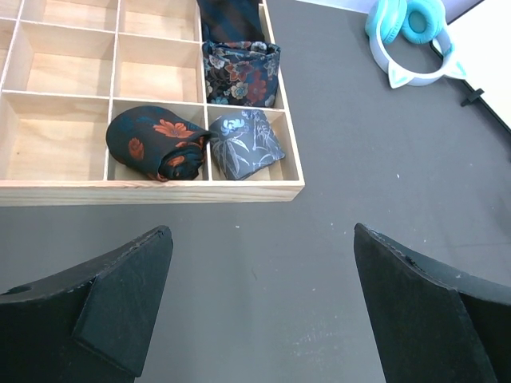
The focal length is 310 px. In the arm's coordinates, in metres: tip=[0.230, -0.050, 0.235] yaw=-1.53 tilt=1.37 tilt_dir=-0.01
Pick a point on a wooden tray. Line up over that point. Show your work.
Wooden tray: at (82, 61)
Going straight down, the gripper lands at: (210, 303)
Gap right in the image ≈ -0.201 m
Gap up in the image ≈ 0.297 m
Image right, in the arm's axes = (cos(yaw), sin(yaw)) = (cos(-1.53), sin(-1.53)) = (0.041, -0.999)
Image up, in the arm's axes = (-sin(yaw), cos(yaw)) = (0.999, 0.041)
Move = gap right × image right + gap up × image up = -0.201 × (0.041, -0.999) + 0.297 × (0.999, 0.041) = (0.288, 0.213) m
Goal = tip + move = (0.230, -0.050) + (0.288, 0.213) = (0.518, 0.163) m
Length of the move = √(0.288² + 0.213²) = 0.358 m
Lined up before moving (within 0.02 m)? 0.358 ≥ 0.02, so no
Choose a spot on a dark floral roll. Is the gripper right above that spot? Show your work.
Dark floral roll: at (242, 69)
Going straight down, the gripper lands at: (210, 303)
Gap right in the image ≈ 0.007 m
Gap up in the image ≈ 0.264 m
Image right, in the arm's axes = (cos(yaw), sin(yaw)) = (cos(-1.53), sin(-1.53)) = (0.041, -0.999)
Image up, in the arm's axes = (-sin(yaw), cos(yaw)) = (0.999, 0.041)
Move = gap right × image right + gap up × image up = 0.007 × (0.041, -0.999) + 0.264 × (0.999, 0.041) = (0.264, 0.004) m
Goal = tip + move = (0.230, -0.050) + (0.264, 0.004) = (0.494, -0.046) m
Length of the move = √(0.264² + 0.004²) = 0.264 m
Lined up (within 0.02 m)? 0.264 ≥ 0.02, so no
